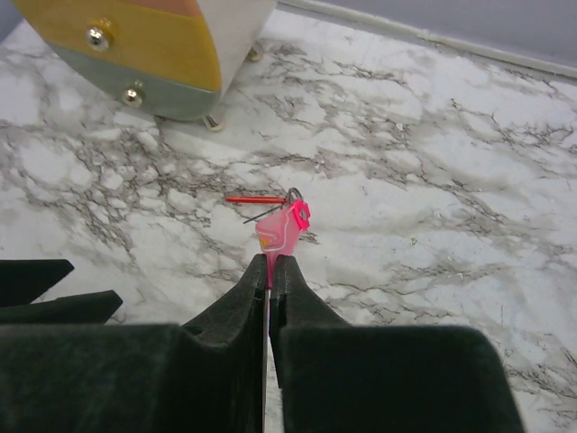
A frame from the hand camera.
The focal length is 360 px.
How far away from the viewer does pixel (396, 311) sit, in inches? Roughly 14.0 inches.
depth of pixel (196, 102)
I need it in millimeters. Roughly 381 millimeters.
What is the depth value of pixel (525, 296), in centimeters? Roughly 35.8 centimeters.
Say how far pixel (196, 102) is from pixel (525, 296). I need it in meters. Roughly 0.398 meters.
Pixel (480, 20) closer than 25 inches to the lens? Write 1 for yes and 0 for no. 1
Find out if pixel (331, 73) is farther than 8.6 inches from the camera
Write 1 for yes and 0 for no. 1
